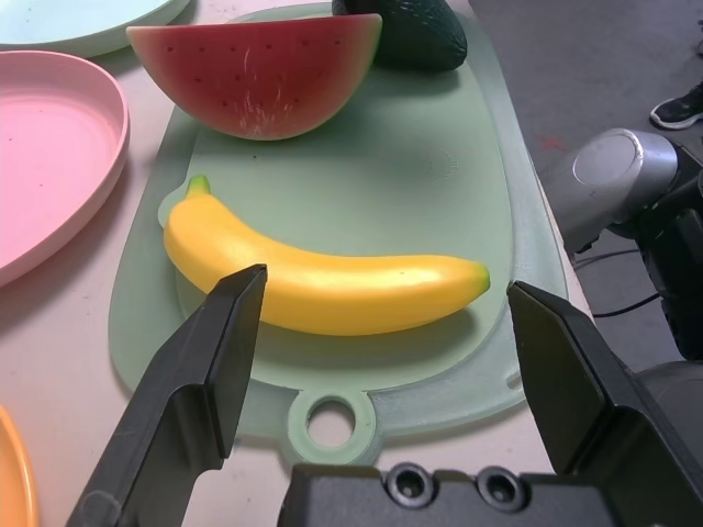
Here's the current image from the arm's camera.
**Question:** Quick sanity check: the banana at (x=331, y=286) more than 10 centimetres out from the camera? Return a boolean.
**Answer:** True

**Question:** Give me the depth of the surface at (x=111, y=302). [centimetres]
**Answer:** Looks like 21.5 centimetres.

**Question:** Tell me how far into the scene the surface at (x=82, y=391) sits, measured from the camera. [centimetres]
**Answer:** About 19.1 centimetres.

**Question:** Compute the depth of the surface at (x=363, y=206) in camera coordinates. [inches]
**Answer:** Roughly 9.5 inches.

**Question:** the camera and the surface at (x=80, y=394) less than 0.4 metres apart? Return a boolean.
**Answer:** True

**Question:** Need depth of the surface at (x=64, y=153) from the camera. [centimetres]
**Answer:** Approximately 27.0 centimetres.

